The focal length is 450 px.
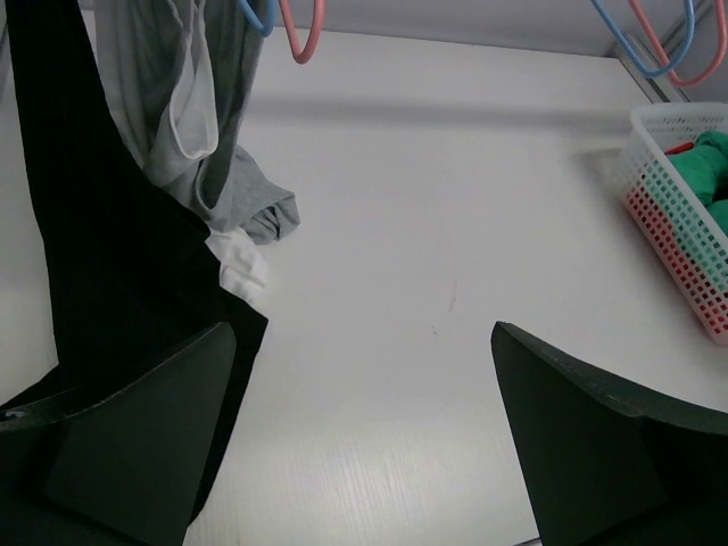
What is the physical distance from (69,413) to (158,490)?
3.3cm

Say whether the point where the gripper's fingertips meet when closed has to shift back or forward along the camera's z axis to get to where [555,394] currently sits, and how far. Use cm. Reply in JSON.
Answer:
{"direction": "back", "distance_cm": 4.8}

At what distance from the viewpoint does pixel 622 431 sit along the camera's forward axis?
7.5 cm

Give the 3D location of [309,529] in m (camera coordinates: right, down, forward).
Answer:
(-0.045, 0.200, 0.356)

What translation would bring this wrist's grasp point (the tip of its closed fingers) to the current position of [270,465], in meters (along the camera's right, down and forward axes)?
(-0.079, 0.138, 0.221)

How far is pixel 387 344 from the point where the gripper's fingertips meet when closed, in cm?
30.2

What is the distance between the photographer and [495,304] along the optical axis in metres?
0.502

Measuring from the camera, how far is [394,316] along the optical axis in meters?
0.464

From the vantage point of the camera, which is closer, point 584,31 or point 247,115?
point 247,115

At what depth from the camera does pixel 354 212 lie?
51.7 centimetres

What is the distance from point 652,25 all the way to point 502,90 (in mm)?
421

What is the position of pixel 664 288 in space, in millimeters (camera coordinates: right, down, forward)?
(391, 11, 579)

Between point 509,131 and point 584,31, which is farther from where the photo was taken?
point 584,31

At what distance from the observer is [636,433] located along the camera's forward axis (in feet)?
0.231

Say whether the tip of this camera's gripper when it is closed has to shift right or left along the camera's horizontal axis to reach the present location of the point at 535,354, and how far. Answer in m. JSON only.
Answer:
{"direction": "right", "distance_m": 0.045}

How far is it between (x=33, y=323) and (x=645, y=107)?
741 millimetres

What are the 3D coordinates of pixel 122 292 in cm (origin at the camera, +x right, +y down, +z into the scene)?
(-19.8, 1.0, 36.0)

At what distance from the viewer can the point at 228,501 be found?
35.1 cm

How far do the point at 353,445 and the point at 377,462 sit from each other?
0.084ft

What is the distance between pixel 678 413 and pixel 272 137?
0.535 m

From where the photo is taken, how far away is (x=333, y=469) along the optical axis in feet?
1.250

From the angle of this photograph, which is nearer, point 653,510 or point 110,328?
point 653,510

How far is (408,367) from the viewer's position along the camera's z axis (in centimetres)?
44.1

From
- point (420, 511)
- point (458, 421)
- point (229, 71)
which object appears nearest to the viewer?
point (229, 71)

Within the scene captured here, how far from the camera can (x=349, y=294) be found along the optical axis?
18.28 inches

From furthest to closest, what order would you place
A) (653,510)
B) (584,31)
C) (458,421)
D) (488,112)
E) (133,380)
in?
(584,31), (488,112), (458,421), (133,380), (653,510)

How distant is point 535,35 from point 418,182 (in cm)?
47.8
